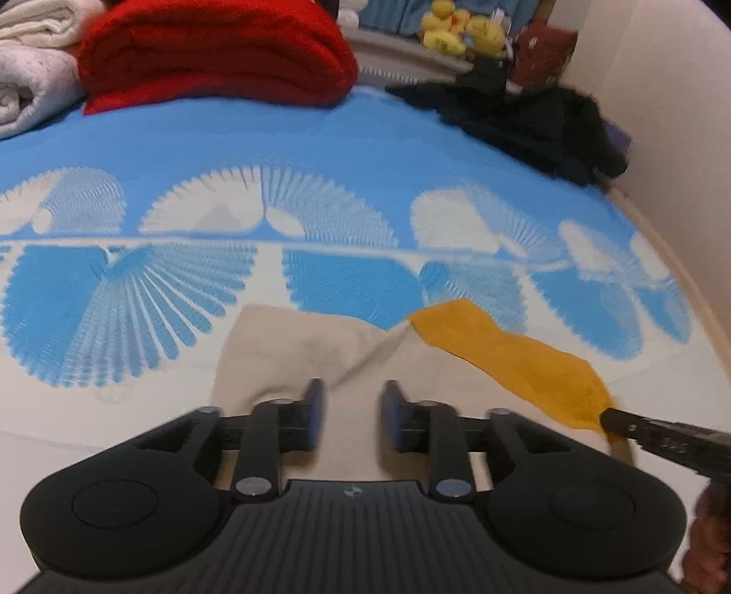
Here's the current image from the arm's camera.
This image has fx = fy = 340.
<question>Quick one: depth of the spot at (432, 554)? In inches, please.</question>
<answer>approx. 1.7 in</answer>
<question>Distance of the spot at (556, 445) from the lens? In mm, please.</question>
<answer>approx. 73 mm</answer>
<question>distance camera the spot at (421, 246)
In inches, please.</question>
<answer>approx. 15.0 in</answer>
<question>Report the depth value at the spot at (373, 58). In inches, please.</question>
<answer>approx. 38.8 in</answer>
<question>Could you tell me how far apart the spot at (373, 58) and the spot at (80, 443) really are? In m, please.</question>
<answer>approx. 1.309 m</answer>
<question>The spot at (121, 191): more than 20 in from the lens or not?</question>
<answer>nope</answer>
